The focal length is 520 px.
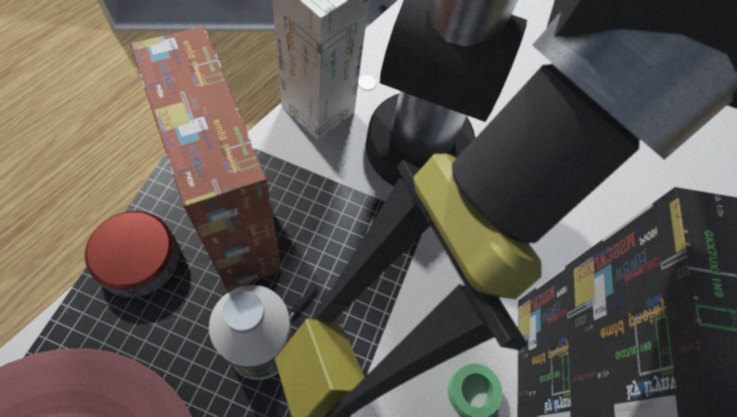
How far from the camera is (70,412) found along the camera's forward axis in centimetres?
47.9

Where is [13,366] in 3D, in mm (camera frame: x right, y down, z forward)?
(-330, 147, 482)

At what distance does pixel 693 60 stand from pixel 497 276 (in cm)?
11.0

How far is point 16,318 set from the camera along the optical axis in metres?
1.085

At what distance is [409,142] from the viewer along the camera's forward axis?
1.889 ft

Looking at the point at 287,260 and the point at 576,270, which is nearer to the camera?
the point at 576,270

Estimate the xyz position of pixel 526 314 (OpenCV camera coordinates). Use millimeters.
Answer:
(165, 111, 542)

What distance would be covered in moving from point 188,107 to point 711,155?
661mm

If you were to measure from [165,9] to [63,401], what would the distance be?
1266 millimetres

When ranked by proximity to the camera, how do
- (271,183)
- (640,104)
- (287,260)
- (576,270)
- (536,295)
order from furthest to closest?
(271,183) → (287,260) → (536,295) → (576,270) → (640,104)

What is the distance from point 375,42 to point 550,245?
355 mm

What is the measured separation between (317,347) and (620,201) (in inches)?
19.28

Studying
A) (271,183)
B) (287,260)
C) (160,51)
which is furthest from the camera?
(271,183)

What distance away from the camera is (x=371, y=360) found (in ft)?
1.740

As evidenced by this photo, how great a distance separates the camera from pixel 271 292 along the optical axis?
0.442 metres

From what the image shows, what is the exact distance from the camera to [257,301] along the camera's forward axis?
39.5 centimetres

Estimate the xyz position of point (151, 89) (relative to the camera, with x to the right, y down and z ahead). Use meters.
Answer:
(-0.164, -0.090, 0.393)

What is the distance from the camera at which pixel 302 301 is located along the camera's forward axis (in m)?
0.540

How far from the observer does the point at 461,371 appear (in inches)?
20.33

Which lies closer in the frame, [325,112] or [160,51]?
[160,51]

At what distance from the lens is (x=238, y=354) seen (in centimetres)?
41.3

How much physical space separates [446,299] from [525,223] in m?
0.052

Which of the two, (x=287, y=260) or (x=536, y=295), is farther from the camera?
(x=287, y=260)
